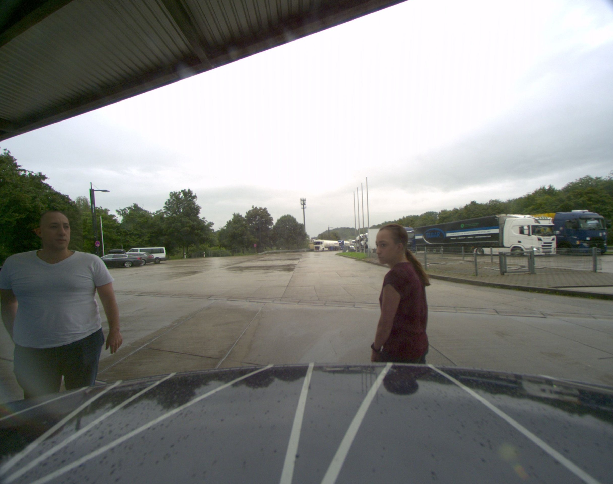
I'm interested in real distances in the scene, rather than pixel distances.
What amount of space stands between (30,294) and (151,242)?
4775 centimetres

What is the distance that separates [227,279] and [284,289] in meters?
4.87

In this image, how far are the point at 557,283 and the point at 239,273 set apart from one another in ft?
47.8

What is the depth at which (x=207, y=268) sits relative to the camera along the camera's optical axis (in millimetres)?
19285

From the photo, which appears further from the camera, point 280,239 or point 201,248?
point 280,239

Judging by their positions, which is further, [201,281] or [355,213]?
[355,213]

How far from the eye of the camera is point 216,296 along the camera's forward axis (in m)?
7.90

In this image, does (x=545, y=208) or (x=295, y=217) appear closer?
(x=545, y=208)

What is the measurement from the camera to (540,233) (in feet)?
63.3

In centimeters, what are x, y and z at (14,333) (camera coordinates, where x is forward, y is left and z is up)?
(146, 181, -57)

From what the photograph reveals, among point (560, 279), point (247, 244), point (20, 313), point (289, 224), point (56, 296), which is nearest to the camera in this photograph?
point (20, 313)

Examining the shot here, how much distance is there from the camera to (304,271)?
14.3 meters

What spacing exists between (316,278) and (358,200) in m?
24.5

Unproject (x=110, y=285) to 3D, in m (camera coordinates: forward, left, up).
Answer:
(11.54, 9.68, -2.14)

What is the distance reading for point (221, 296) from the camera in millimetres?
7989

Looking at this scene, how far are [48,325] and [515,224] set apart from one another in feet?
93.1

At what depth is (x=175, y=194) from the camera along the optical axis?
141 feet

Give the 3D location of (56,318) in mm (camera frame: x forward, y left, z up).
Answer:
(1547, 1652, -505)

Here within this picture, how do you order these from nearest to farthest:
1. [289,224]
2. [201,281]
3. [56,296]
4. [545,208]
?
[56,296] < [201,281] < [545,208] < [289,224]

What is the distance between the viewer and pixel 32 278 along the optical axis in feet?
4.96

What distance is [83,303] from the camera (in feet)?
5.53

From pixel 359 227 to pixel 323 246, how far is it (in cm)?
3547

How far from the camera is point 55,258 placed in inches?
60.7
